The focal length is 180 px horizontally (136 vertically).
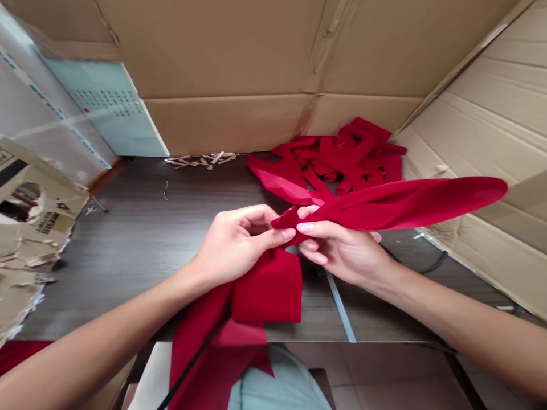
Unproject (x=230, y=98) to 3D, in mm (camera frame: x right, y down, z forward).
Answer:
(-92, -296, 382)

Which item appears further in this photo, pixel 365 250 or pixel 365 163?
pixel 365 163

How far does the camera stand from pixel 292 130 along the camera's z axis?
493mm

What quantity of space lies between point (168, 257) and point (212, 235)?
13.0 cm

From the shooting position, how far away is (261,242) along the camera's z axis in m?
0.16

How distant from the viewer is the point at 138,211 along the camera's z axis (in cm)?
30.4

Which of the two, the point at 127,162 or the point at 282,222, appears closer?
the point at 282,222

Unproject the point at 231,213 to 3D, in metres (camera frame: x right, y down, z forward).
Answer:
(-0.040, 0.011, 0.173)

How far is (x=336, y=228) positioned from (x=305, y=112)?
0.42 m

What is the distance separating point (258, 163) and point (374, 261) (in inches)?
14.71

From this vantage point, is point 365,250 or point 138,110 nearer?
point 365,250

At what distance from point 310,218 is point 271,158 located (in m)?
0.35

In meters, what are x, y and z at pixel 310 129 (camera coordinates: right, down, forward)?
(0.096, -0.267, 0.516)

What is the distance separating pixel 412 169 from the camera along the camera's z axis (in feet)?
1.46

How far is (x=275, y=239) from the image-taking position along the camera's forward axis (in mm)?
177

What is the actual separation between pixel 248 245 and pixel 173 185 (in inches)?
12.21

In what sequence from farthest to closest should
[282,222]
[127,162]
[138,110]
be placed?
1. [127,162]
2. [138,110]
3. [282,222]

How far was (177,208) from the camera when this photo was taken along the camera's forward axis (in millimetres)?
318

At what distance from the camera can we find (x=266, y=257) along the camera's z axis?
0.593 feet

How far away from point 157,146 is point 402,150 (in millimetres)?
578

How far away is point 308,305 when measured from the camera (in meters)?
0.23

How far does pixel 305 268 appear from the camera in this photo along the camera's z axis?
0.826 ft

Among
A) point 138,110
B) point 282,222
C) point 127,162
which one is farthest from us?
point 127,162
